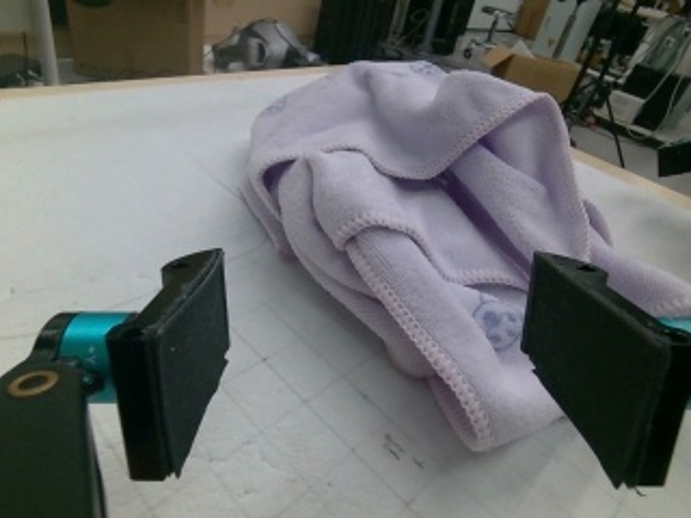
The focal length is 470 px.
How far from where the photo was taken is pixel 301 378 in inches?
6.90

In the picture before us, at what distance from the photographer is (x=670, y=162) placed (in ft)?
1.171

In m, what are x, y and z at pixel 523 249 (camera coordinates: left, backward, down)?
(-0.075, -0.201, -0.004)

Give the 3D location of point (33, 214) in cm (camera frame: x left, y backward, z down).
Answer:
(15.0, -22.0, -2.1)

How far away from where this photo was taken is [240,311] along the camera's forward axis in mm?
196

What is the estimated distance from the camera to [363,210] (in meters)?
0.172

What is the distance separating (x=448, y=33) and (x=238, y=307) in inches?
157.63

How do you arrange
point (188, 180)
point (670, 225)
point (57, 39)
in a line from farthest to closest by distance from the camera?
point (57, 39), point (670, 225), point (188, 180)

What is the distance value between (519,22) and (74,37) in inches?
140.11

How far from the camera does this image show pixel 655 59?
2.916 metres

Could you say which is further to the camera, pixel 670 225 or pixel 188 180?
pixel 670 225

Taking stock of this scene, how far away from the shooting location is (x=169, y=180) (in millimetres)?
271

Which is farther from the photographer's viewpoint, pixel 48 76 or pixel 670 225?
pixel 48 76

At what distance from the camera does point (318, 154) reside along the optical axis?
0.646 ft

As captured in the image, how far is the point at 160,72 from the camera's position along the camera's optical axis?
2070mm

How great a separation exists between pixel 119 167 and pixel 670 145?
386 mm

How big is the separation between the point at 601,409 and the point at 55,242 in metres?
0.218

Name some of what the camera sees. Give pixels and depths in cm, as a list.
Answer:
- towel (435, 216): 21.0 cm
